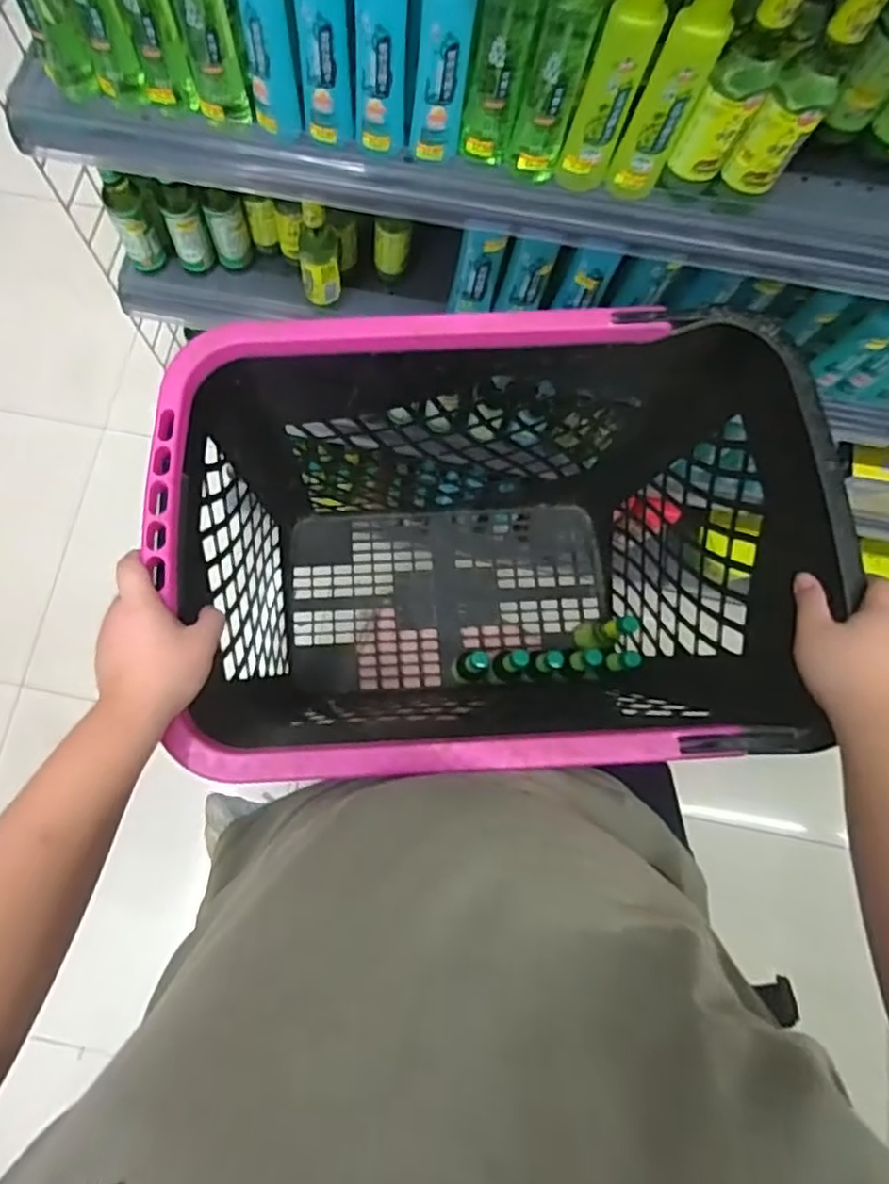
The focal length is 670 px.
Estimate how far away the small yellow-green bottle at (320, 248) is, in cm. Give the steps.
Opposite edges: (314, 202), (322, 308)
Physical size ≈ 10.7 cm
Apparent size = √((322 - 314)² + (308 - 202)²) = 106 px
Depth = focal length × physical size / apparent size = 670 × 10.7 / 106 = 67.6 cm
